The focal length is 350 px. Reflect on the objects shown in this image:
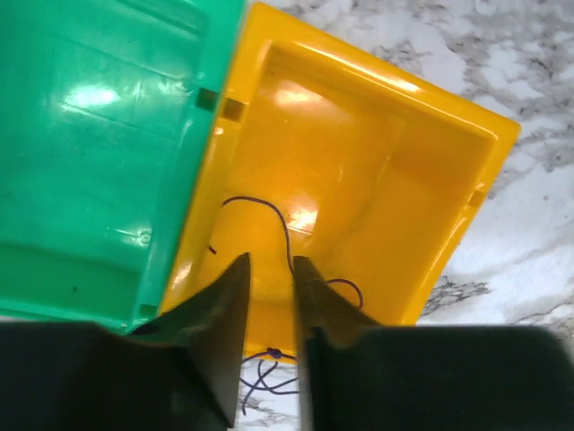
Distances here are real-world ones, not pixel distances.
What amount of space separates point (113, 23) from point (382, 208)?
173mm

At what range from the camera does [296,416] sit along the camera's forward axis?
70 millimetres

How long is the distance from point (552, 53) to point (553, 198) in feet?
0.33

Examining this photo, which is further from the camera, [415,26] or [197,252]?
[415,26]

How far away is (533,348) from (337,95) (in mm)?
187

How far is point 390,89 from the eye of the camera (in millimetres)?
131

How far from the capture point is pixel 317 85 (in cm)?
19.5

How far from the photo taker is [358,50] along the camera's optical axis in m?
0.12

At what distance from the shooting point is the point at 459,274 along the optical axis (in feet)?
0.88

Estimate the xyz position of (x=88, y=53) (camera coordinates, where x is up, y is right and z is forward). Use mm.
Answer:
(84, -101, 175)

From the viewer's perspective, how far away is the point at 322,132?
8.17 inches

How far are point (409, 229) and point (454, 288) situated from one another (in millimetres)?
124

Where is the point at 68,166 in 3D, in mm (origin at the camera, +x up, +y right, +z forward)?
(29, -122, 192)

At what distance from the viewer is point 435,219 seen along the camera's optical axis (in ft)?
0.54

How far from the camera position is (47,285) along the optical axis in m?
0.19

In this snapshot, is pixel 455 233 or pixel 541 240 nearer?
pixel 455 233

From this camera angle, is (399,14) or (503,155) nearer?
(503,155)
